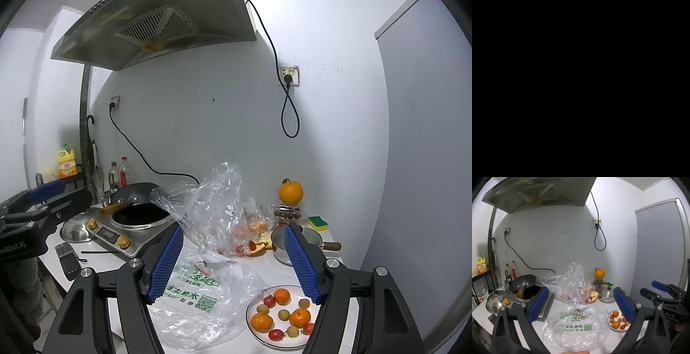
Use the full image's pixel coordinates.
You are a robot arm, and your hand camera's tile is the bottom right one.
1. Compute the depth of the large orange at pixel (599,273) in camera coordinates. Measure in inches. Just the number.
28
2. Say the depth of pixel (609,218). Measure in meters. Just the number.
0.75
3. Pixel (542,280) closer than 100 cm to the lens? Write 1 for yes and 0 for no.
1
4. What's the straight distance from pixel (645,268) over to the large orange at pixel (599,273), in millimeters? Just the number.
423
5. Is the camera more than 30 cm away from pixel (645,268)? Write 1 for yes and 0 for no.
1
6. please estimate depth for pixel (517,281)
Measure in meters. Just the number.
0.49
